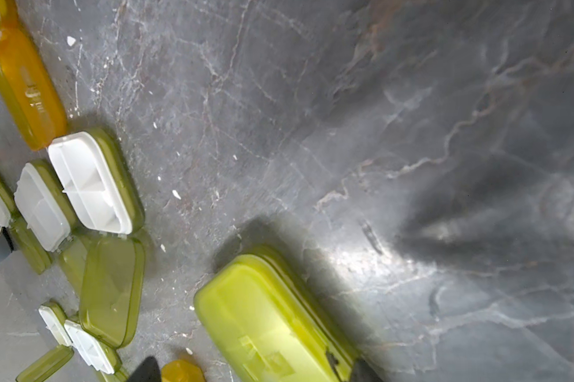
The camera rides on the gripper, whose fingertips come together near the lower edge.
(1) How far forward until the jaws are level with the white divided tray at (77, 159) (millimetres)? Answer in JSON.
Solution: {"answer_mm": 116}
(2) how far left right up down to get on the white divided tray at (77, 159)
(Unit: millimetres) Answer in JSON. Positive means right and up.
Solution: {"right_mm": -116, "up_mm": 26}
